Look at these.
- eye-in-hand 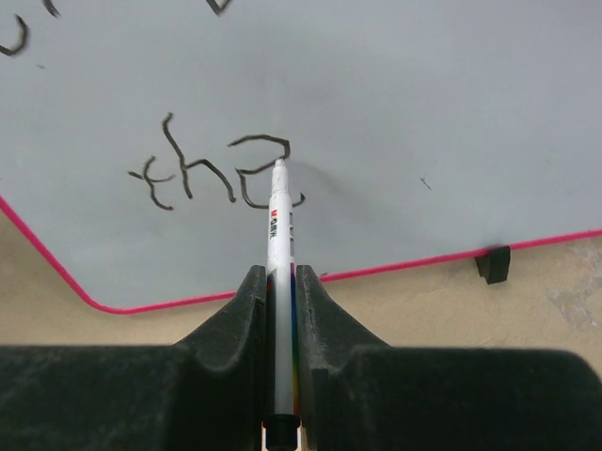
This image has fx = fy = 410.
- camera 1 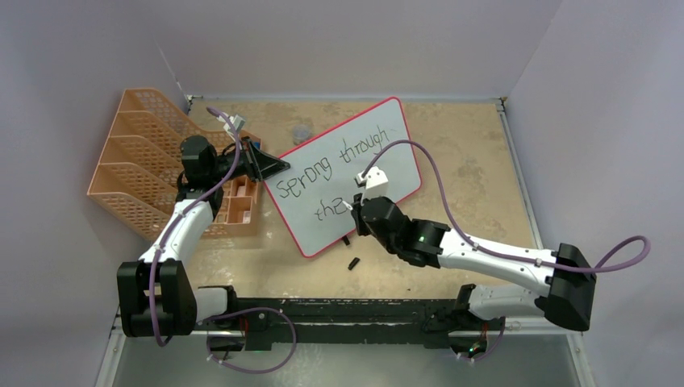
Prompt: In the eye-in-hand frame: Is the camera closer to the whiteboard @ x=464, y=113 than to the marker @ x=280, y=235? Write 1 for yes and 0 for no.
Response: 0

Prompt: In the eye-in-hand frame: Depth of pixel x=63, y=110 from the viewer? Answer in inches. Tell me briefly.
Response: The depth is 7.4 inches.

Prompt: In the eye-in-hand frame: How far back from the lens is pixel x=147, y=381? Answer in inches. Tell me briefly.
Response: Looks like 1.2 inches.

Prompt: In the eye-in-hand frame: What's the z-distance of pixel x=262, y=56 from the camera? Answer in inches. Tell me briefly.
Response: The depth is 7.0 inches.

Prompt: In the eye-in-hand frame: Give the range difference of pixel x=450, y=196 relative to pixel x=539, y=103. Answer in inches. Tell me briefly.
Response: By about 1.4 inches.

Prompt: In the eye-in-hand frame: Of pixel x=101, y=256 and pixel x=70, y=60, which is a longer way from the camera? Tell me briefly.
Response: I think pixel x=101, y=256.

